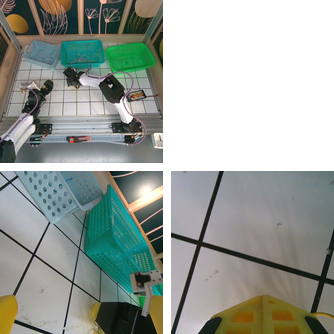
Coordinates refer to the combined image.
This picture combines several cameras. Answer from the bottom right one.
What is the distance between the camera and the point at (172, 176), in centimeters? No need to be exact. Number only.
12
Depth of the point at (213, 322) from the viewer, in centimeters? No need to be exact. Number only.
6
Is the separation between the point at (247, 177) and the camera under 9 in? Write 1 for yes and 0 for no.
1
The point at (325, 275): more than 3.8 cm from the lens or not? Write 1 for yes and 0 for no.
1
